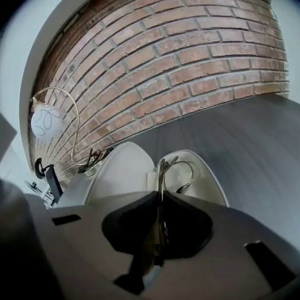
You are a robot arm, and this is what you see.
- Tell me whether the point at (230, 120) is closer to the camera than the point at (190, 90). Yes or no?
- yes
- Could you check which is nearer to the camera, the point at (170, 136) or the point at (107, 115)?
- That's the point at (170, 136).
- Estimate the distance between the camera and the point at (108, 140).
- It's about 47 centimetres away.
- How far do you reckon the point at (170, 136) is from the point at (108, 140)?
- Estimated: 36 centimetres.
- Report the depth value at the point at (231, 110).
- The camera is 20 centimetres from the point at (231, 110).
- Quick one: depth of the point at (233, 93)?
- 22 centimetres or so.
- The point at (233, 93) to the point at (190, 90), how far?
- Close to 19 centimetres.
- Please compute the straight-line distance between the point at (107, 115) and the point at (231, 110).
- Roughly 50 centimetres.
